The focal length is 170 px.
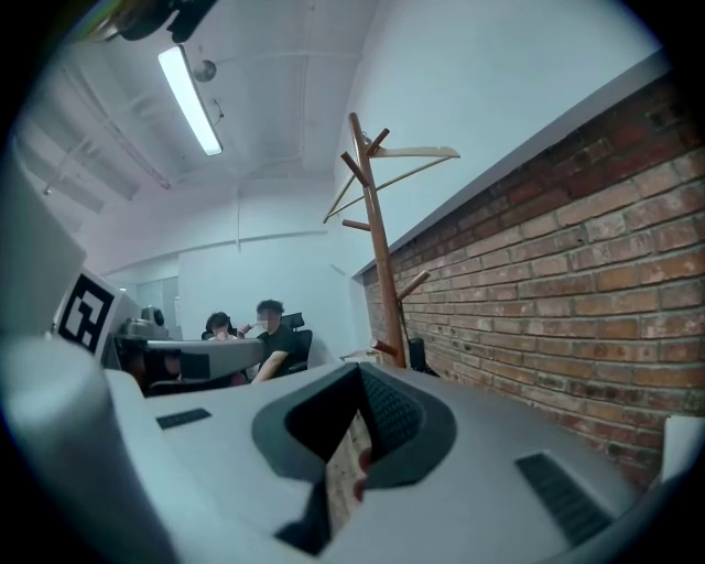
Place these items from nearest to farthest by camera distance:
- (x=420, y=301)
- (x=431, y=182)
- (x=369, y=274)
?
(x=431, y=182)
(x=420, y=301)
(x=369, y=274)

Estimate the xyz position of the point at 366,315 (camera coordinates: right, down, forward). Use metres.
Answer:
(0.112, 0.450, 2.086)

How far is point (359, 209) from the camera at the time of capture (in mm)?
1406

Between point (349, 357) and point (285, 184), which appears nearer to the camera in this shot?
point (349, 357)

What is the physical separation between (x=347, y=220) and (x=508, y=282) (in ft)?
1.81

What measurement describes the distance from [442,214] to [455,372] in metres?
0.76

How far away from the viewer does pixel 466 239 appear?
594 mm

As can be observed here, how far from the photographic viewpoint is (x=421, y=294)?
0.95 meters

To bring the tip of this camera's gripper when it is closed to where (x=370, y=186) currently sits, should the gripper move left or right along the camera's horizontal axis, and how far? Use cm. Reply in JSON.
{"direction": "right", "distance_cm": 3.8}

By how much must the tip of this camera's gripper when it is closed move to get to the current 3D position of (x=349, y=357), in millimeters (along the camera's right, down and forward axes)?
(-62, 631, 1286)

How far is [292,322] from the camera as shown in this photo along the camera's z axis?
175.6cm

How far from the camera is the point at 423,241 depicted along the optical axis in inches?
34.23

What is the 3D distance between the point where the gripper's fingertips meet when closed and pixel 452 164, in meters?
0.62

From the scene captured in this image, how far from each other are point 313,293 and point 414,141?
1.87 meters

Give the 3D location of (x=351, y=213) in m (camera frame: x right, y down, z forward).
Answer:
(-0.059, -0.710, 1.678)

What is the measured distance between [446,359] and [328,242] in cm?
194.6

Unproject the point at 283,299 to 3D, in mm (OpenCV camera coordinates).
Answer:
(-929, 236, 1980)

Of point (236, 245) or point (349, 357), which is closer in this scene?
point (349, 357)

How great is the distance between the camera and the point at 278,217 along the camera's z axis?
83.40 inches

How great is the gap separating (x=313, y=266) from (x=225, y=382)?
2095mm

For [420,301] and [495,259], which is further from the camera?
[420,301]

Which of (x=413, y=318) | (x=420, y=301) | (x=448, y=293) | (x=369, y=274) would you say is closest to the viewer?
(x=448, y=293)

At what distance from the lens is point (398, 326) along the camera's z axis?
33.7cm

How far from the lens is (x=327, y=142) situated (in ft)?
6.00

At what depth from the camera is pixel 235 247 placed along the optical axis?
1.93 meters

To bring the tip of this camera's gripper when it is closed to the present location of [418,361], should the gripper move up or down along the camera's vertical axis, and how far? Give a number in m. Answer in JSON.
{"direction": "down", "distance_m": 0.116}

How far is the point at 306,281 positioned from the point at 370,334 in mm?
1062
